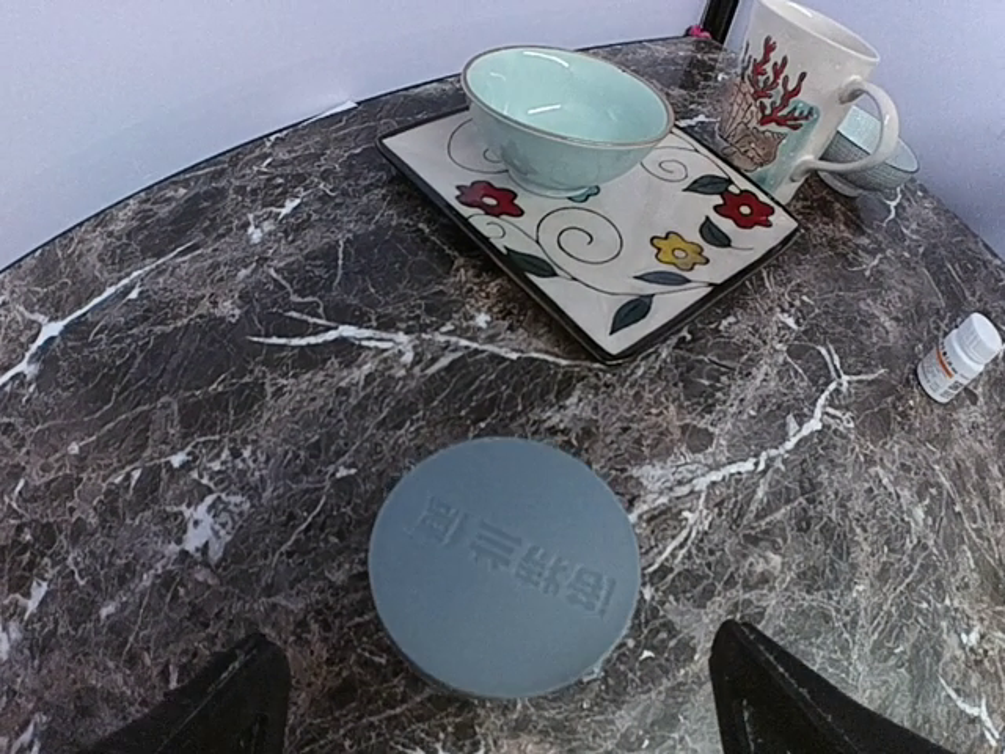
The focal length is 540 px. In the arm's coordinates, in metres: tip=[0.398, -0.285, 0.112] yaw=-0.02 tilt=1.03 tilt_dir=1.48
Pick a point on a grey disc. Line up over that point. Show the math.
Grey disc: at (504, 549)
Spot straight below the gripper: (502, 665)
Error right in the image: about 0.000 m
Error up in the image: about 0.021 m
Image right, in the arm's axes = (cos(yaw), sin(yaw)) = (cos(-0.02), sin(-0.02)) = (1.000, -0.020)
Image up, in the arm's axes = (-sin(yaw), cos(yaw)) = (0.020, 1.000)
Move = error right * image right + error up * image up = 0.000 * (1.000, -0.020) + 0.021 * (0.020, 1.000) = (0.000, 0.021) m
New position = tip + move = (0.398, -0.285) + (0.000, 0.021) = (0.398, -0.264) m
Length of the move = sqrt(0.000^2 + 0.021^2) = 0.021 m
Lined up before the move (within 0.02 m)? 0.021 >= 0.02, so no
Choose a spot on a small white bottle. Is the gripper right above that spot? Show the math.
Small white bottle: at (958, 360)
Spot straight below the gripper: (502, 665)
Error right in the image: about 0.291 m
Error up in the image: about 0.137 m
Image right, in the arm's axes = (cos(yaw), sin(yaw)) = (cos(-0.02), sin(-0.02)) = (1.000, -0.020)
Image up, in the arm's axes = (-sin(yaw), cos(yaw)) = (0.020, 1.000)
Move = error right * image right + error up * image up = 0.291 * (1.000, -0.020) + 0.137 * (0.020, 1.000) = (0.294, 0.131) m
New position = tip + move = (0.398, -0.285) + (0.294, 0.131) = (0.692, -0.154) m
Length of the move = sqrt(0.294^2 + 0.131^2) = 0.322 m
Lined up (within 0.02 m)? 0.322 >= 0.02, so no
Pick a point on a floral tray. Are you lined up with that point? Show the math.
Floral tray: at (625, 258)
Spot straight below the gripper: (502, 665)
Error right in the image: about 0.082 m
Error up in the image: about 0.208 m
Image right, in the arm's axes = (cos(yaw), sin(yaw)) = (cos(-0.02), sin(-0.02)) = (1.000, -0.020)
Image up, in the arm's axes = (-sin(yaw), cos(yaw)) = (0.020, 1.000)
Move = error right * image right + error up * image up = 0.082 * (1.000, -0.020) + 0.208 * (0.020, 1.000) = (0.086, 0.206) m
New position = tip + move = (0.398, -0.285) + (0.086, 0.206) = (0.484, -0.079) m
Length of the move = sqrt(0.086^2 + 0.206^2) = 0.223 m
Lined up (within 0.02 m)? 0.223 >= 0.02, so no
